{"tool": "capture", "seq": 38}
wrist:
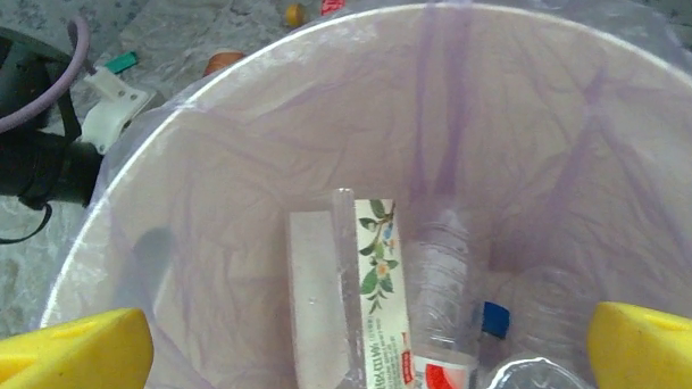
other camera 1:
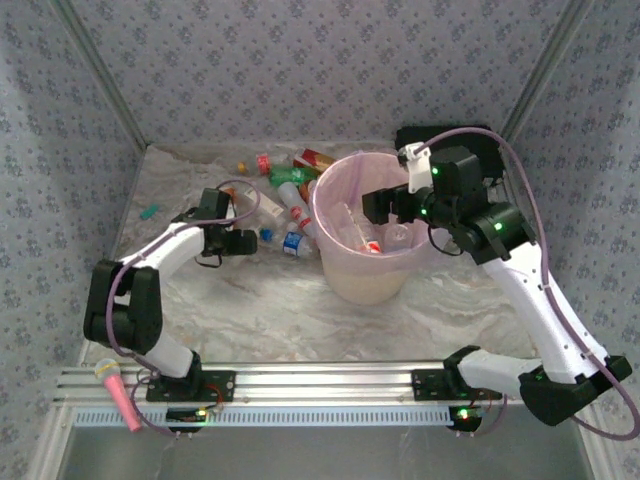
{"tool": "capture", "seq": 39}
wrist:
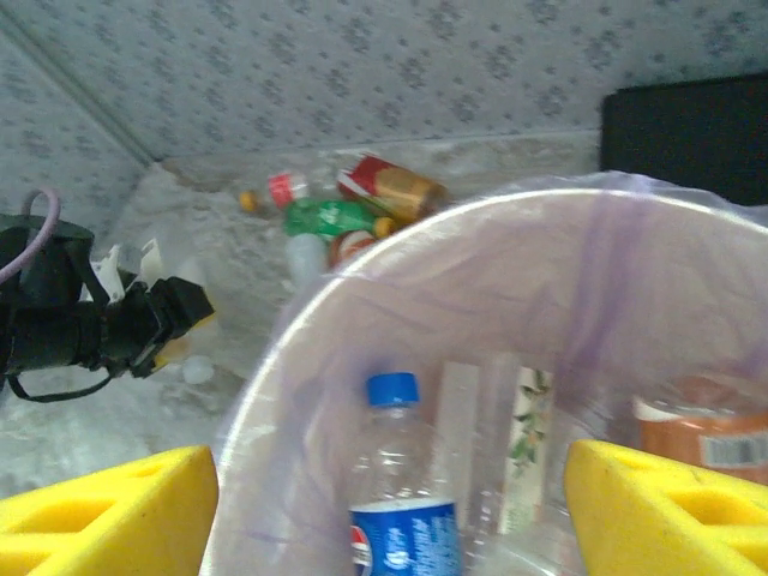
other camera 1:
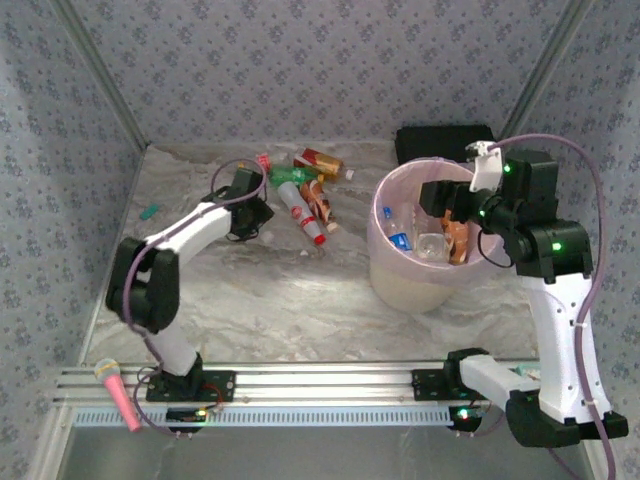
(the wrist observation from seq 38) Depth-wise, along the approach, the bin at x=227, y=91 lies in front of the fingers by 132 millimeters.
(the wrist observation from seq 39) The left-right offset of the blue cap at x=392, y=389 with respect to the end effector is 4 millimeters right.
